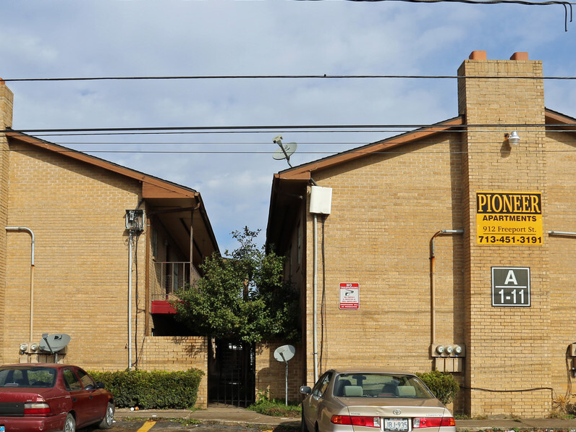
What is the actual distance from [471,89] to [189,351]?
9.24 metres

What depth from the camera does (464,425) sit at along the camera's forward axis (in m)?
14.3

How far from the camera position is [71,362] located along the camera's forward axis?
16.9m

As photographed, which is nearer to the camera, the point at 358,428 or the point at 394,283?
the point at 358,428

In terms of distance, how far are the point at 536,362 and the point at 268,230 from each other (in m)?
11.1

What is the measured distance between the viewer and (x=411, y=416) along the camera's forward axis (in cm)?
869

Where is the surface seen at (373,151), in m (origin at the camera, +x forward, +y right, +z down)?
(16.56, 2.04, -1.53)

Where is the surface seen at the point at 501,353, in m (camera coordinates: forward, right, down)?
(15.71, 4.86, 3.13)

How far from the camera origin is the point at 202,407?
16639 millimetres

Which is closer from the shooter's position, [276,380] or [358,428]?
[358,428]

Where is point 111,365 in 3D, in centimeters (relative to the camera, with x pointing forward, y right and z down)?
(1689, -436, 367)

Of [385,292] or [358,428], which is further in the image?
[385,292]

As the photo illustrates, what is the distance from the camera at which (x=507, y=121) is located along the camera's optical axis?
16.4 meters

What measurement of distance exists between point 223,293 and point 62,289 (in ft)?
13.2

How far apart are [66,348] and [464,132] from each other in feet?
36.1

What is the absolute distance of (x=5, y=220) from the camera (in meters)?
17.4

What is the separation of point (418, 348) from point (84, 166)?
31.2 feet

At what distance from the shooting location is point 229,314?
1686 cm

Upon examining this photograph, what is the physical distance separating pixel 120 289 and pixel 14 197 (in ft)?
12.0

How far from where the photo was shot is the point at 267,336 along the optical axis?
56.4 ft

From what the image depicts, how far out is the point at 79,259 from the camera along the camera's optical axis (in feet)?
56.8
